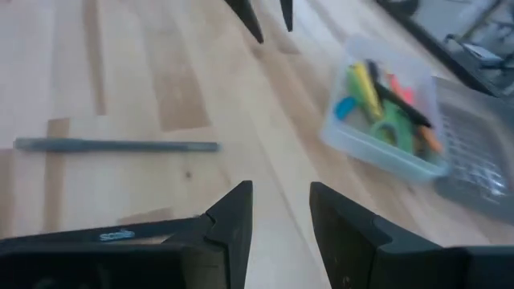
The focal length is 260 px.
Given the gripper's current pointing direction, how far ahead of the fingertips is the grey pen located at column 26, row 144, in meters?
0.090 m.

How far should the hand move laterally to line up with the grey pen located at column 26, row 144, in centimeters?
Left by 18.9 cm.

